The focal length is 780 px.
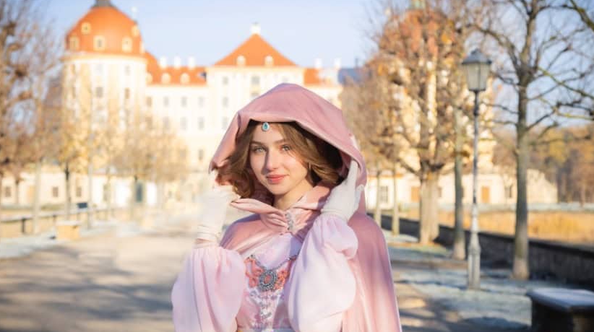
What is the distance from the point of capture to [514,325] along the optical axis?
10.4 m

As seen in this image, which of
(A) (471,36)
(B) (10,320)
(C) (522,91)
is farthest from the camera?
(A) (471,36)

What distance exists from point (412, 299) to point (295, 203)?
10.4m

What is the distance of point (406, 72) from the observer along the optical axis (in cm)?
2462

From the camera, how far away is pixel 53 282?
15150mm

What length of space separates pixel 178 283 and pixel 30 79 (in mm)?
24041

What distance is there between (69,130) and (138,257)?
15.7 metres

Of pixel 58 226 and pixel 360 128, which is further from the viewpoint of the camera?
pixel 360 128

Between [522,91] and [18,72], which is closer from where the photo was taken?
[522,91]

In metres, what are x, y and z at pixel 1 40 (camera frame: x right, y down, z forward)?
(-9.16, -3.88, 24.14)

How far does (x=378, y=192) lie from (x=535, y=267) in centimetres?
1060

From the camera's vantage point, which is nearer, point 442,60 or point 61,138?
point 442,60

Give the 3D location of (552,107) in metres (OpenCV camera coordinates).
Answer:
(3.70, -0.84, 11.28)

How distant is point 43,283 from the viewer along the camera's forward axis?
15.0 meters

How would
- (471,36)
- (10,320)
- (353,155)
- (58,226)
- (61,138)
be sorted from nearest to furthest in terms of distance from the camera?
(353,155) → (10,320) → (471,36) → (58,226) → (61,138)

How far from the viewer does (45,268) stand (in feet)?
59.1

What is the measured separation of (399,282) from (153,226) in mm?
25102

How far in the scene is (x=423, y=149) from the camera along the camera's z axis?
25234 millimetres

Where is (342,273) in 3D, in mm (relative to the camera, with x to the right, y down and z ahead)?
(156, 368, 2646)

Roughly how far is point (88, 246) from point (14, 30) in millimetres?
7217

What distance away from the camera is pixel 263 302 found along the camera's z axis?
285 cm

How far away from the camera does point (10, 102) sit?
24.2 m

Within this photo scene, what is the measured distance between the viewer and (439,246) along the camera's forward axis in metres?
26.1
